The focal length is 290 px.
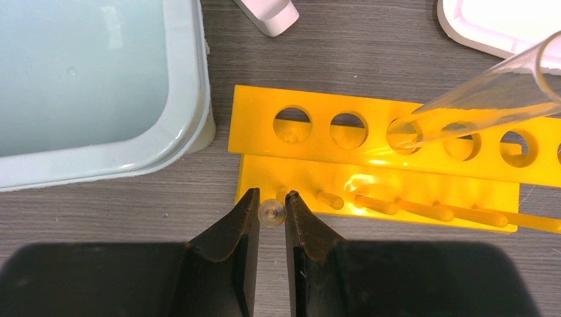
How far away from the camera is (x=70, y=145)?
0.810 ft

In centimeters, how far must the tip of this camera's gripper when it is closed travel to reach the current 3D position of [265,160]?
8.4

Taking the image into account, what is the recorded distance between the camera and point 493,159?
158mm

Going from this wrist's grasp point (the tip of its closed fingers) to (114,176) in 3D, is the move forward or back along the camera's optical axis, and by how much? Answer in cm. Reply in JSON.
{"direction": "back", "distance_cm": 4.2}

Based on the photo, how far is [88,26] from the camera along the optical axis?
0.252m

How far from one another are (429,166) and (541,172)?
62mm

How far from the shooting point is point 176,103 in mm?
106

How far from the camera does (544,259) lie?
24.3 cm

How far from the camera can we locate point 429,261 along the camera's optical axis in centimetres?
3.2

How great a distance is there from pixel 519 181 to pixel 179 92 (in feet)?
0.601

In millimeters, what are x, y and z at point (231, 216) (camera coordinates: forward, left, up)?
(104, 17, -20)

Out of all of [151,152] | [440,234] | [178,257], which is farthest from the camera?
[440,234]

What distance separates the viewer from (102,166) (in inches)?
4.10

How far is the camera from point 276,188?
0.229 metres

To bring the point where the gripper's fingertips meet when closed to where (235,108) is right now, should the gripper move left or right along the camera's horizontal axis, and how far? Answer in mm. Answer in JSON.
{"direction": "left", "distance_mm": 20}

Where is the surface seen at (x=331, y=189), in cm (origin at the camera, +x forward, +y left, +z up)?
(23.0, -4.3, -2.2)

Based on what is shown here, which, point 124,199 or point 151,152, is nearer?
point 151,152

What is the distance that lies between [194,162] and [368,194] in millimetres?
149

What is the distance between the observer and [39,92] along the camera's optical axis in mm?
250

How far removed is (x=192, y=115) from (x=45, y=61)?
0.237m

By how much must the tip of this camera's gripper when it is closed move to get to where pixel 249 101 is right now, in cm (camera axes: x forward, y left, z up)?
(1.1, 1.3, 5.2)

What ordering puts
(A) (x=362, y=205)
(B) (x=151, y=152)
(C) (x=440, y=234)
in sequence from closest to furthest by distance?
(B) (x=151, y=152) < (A) (x=362, y=205) < (C) (x=440, y=234)

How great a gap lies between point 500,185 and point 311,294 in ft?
0.805

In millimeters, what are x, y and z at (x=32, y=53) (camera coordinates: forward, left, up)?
(251, 217, 97)

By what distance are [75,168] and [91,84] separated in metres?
0.185

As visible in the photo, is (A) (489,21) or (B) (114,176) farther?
(A) (489,21)

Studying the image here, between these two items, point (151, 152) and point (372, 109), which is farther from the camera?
point (372, 109)
